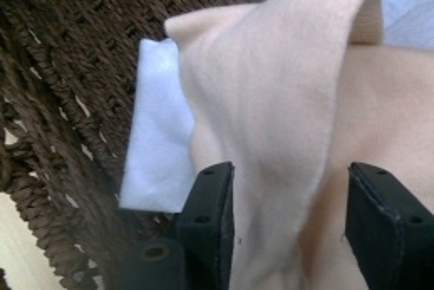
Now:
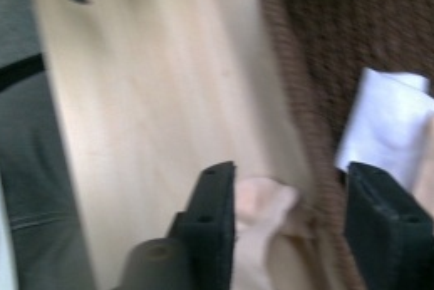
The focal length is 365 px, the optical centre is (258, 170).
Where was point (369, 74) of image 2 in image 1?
[144, 48]
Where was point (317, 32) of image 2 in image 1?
[73, 17]
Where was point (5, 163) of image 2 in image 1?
out of view
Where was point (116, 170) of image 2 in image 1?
out of view
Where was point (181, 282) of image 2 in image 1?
on the gripper
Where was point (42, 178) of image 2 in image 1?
out of view
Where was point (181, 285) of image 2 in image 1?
on the gripper
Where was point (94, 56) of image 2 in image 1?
out of view
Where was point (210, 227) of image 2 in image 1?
on the gripper
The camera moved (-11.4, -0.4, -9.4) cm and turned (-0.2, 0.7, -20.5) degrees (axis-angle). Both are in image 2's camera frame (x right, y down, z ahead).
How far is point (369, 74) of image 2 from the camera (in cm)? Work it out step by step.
Same point in image 1: (144, 48)
Lens distortion: small
Without the rotation = (144, 48) rotated by (0.2, -0.7, 20.5) degrees = (190, 13)
Disparity in x = 190 − 369 = -179 px
Pixels from centre = 190 − 258 = -68 px
Depth = (focal length × move right − pixels from centre × move ahead) / disparity = (365 × (-11.4) − (-68) × (-9.4)) / (-179) = (-4161 − 639.2) / (-179) = -4800.2 / (-179) = 26.8 cm
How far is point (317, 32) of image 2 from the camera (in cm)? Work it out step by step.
Same point in image 1: (73, 17)
Lens distortion: small
Without the rotation = (73, 17) rotated by (0.2, -0.7, 20.5) degrees = (133, -42)
Disparity in x = 133 − 317 = -184 px
Pixels from centre = 133 − 258 = -125 px
Depth = (focal length × move right − pixels from centre × move ahead) / disparity = (365 × (-11.4) − (-125) × (-9.4)) / (-184) = (-4161 − 1175) / (-184) = -5336 / (-184) = 29.0 cm
